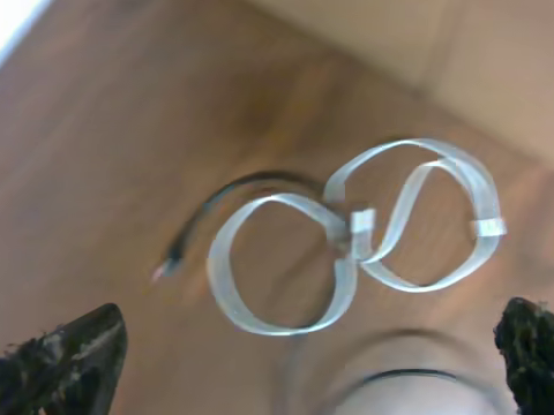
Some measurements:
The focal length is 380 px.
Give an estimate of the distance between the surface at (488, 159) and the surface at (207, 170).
approximately 24.4 cm
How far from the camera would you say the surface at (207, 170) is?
approximately 35.3 cm
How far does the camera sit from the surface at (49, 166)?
approximately 39.8 cm
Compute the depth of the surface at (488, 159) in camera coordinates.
approximately 29.1 cm
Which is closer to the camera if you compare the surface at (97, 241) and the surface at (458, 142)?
the surface at (458, 142)
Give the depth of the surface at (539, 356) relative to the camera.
approximately 7.5 cm
